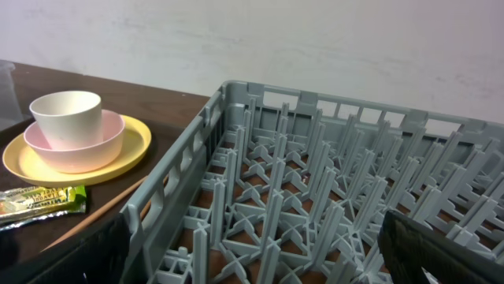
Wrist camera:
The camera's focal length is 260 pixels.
Distance the end effector must still advance to draw even with the pale pink bowl at (81, 160)?
About 211 millimeters
How much left-right adjustment before the fingers are lined up with the pale pink bowl at (81, 160)?
Left 216 millimeters
how much distance between gripper fingers and the white cup at (55, 106)
About 356 millimeters
